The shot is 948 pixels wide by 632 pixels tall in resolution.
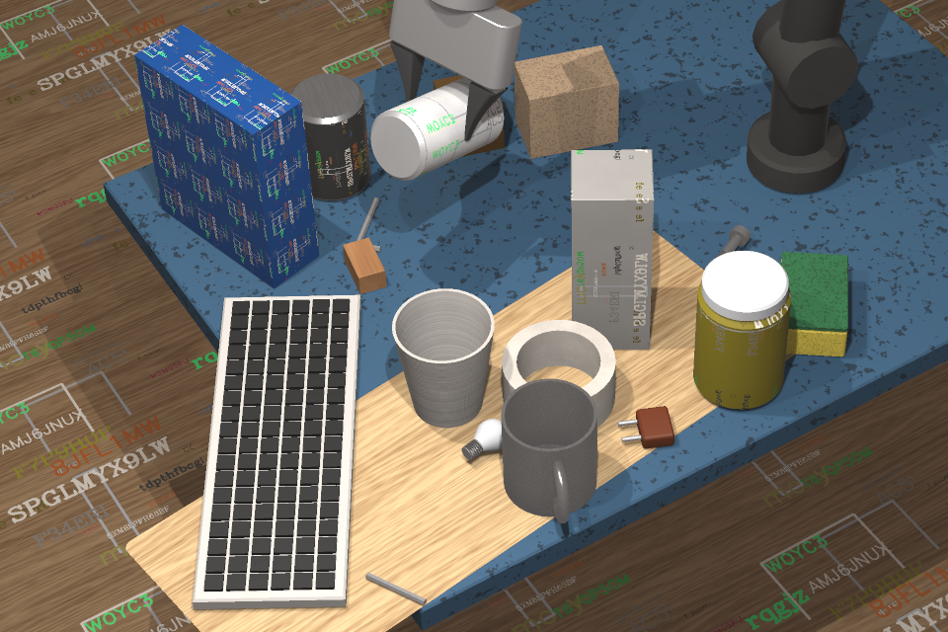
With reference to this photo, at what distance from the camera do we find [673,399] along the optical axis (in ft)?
6.99

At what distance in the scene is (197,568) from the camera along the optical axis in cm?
200.0

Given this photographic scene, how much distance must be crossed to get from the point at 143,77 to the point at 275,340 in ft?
0.91

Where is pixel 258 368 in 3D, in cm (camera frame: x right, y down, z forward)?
(-19.9, 4.9, 215.2)

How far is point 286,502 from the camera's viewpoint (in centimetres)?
204.5

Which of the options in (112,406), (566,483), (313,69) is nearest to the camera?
(566,483)

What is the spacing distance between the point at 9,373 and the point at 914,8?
4.744ft

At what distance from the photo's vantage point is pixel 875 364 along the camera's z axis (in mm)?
2153

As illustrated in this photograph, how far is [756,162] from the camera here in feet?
7.57

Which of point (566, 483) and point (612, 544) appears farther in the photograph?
point (612, 544)

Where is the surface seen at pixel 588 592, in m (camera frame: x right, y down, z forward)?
(0.135, 0.328, 2.769)

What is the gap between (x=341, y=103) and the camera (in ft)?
7.42

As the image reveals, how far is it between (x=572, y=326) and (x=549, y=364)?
5.1 cm

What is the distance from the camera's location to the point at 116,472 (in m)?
2.92

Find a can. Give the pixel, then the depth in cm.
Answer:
(335,135), 226.0 cm

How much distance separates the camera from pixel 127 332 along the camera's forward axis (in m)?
3.09

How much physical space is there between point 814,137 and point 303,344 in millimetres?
543

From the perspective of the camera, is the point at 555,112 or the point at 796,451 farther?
the point at 796,451
